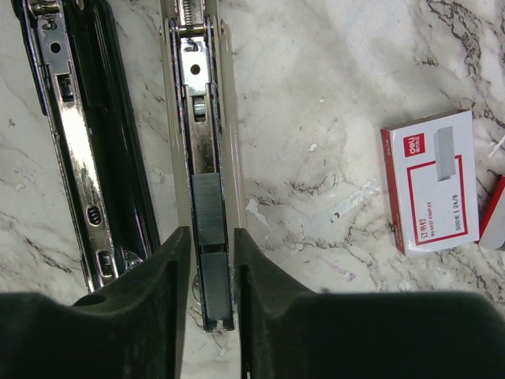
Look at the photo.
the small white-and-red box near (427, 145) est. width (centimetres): 4.1
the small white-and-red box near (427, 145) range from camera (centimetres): 16.3
